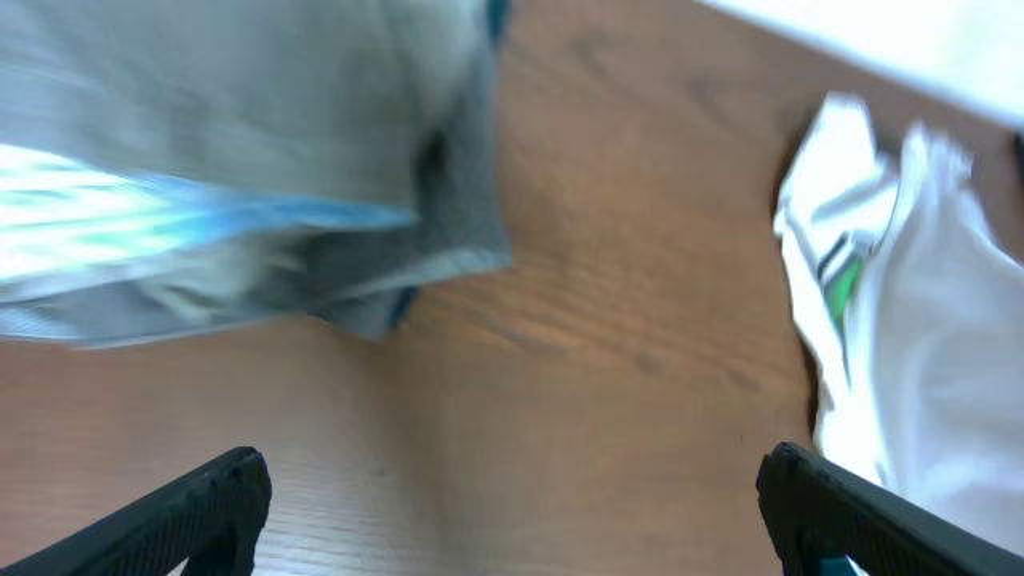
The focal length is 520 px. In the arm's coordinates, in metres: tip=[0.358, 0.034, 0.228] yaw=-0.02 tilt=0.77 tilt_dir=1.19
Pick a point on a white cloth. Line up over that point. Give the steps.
White cloth: pixel (884, 231)
Where the gripper would land: (385, 436)
Error right in the image ≈ 0.365 m
Error up in the image ≈ 0.157 m
Image right, in the arm's axes = (cos(yaw), sin(yaw)) = (cos(-0.02), sin(-0.02)) = (1.000, -0.020)
Image up, in the arm's axes = (-sin(yaw), cos(yaw)) = (0.020, 1.000)
Move = error right * image right + error up * image up = 0.365 * (1.000, -0.020) + 0.157 * (0.020, 1.000) = (0.368, 0.150) m
New position = tip + move = (0.358, 0.034) + (0.368, 0.150) = (0.726, 0.184) m
Distance to move = sqrt(0.368^2 + 0.150^2) = 0.397 m
Already lined up (within 0.02 m)? 0.397 >= 0.02, so no
